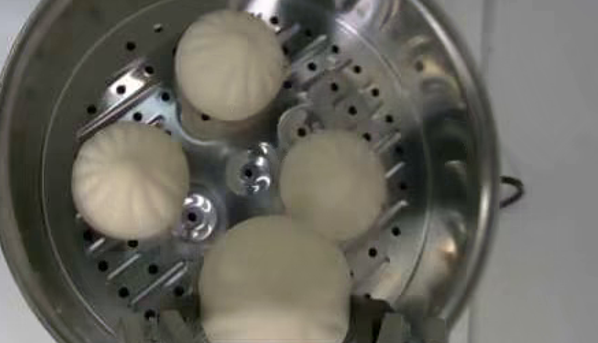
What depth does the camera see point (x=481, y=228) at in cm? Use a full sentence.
From where the picture was taken, point (x=481, y=228) is about 27.7 centimetres away.

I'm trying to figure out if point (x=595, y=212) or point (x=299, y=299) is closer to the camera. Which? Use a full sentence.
Of point (x=595, y=212) and point (x=299, y=299), the one in front from the camera's view is point (x=299, y=299).

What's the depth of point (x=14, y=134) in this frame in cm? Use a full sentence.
The photo places point (x=14, y=134) at a depth of 23.5 centimetres.

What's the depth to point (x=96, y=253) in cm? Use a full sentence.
The camera's distance to point (x=96, y=253) comes out to 28.5 centimetres.

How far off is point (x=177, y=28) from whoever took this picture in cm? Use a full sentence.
Measured from the camera, point (x=177, y=28) is 32.7 centimetres away.

